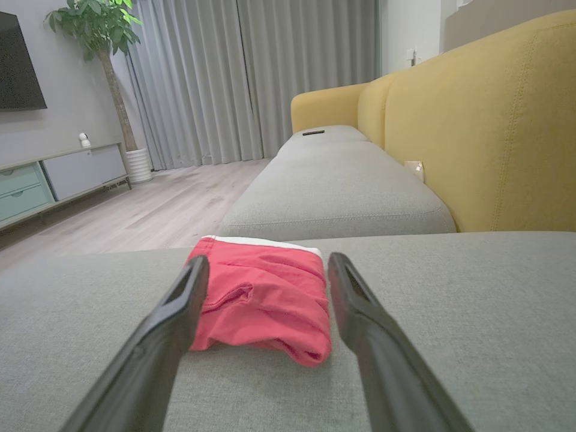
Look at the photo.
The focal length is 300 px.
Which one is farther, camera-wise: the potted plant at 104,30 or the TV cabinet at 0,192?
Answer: potted plant
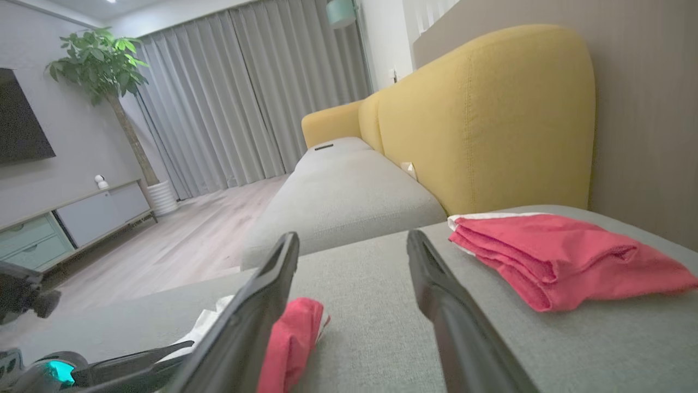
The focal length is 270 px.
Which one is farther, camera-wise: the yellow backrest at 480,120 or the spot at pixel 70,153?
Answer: spot at pixel 70,153
